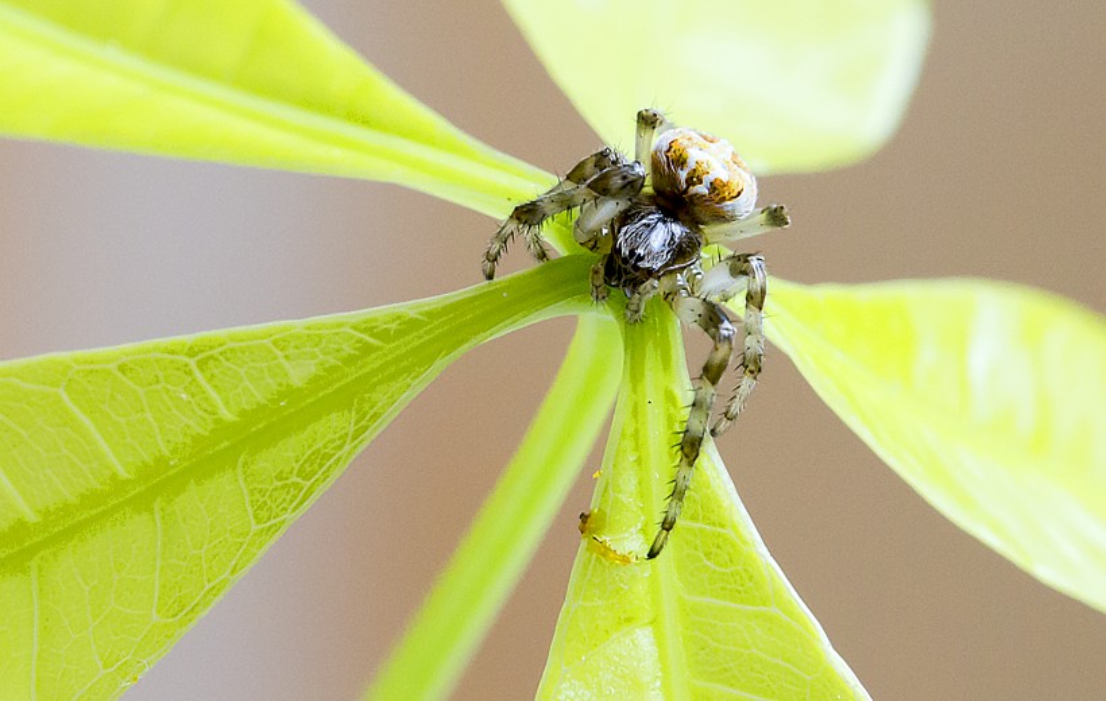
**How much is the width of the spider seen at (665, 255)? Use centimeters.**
1.1

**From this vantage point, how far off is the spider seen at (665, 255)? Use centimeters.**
5.2

